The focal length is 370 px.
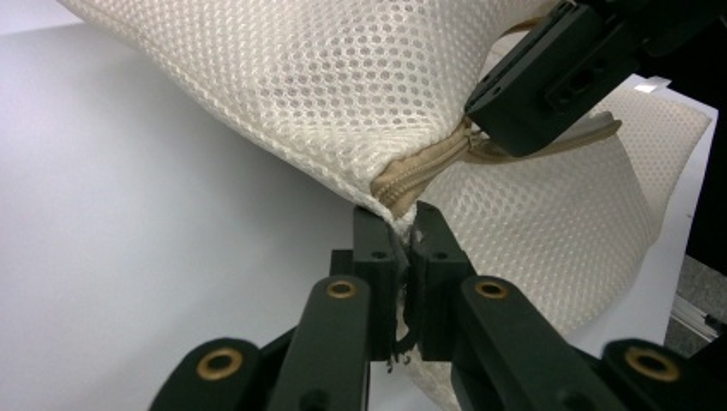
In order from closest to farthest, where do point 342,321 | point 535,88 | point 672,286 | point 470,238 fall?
point 342,321, point 535,88, point 470,238, point 672,286

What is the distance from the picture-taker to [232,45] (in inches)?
4.88

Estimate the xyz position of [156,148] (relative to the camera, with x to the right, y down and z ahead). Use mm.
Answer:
(-109, -31, 196)

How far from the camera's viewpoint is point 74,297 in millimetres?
141

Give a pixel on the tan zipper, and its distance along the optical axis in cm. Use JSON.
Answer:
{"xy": [429, 168], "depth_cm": 9.7}

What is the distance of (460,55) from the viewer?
4.13 inches

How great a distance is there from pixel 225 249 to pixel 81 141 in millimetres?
101

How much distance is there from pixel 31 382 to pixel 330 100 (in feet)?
0.438

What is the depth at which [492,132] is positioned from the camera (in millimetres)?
101

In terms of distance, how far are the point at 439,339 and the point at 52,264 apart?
156mm

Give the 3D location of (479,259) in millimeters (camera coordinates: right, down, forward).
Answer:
(41, 19, 133)

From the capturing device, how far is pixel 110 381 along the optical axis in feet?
0.413

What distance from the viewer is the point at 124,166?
18.4cm

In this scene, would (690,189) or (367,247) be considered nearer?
(367,247)

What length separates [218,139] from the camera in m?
0.209

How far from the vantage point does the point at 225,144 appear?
208 mm

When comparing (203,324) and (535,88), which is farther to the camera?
(203,324)

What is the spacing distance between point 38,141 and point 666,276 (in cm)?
34.8
